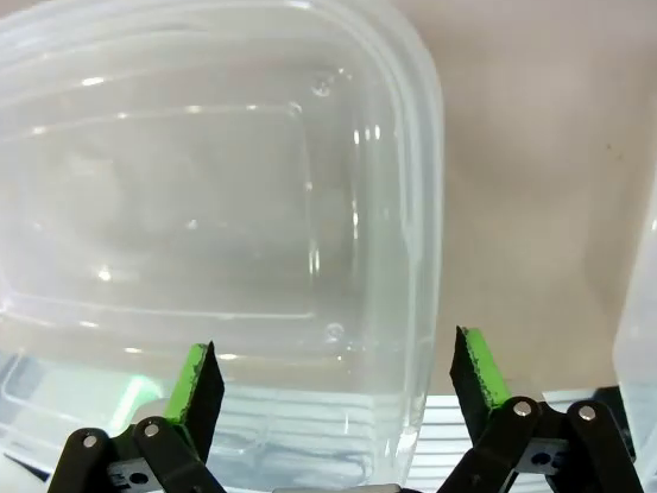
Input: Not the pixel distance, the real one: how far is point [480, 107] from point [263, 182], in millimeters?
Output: Approx. 101 mm.
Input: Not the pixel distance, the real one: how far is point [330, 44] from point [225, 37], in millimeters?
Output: Approx. 45 mm.
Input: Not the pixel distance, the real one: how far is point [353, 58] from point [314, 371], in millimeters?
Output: Approx. 172 mm.
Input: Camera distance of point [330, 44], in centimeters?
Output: Approx. 16.1 cm.
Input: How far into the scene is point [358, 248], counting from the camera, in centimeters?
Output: Approx. 20.4 cm.
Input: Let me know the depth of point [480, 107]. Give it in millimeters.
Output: Approx. 165 mm.
